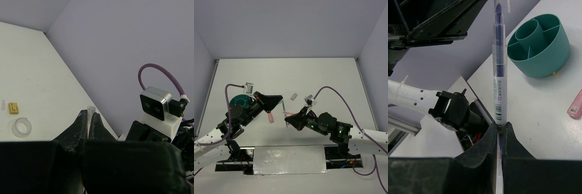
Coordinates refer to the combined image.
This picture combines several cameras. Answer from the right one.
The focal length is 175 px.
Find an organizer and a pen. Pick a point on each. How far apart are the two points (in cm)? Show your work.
Organizer: at (544, 55), depth ≈ 38.7 cm
Pen: at (499, 75), depth ≈ 12.4 cm
Difference across the image ≈ 12.5 cm
Depth difference = 38.7 - 12.4 = 26.3 cm
Total distance = √(difference across the image² + depth difference²) = √(12.5² + 26.3²) = 29.1 cm
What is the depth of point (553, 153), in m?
0.359
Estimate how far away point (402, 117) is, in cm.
70.9
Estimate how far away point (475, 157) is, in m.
0.078
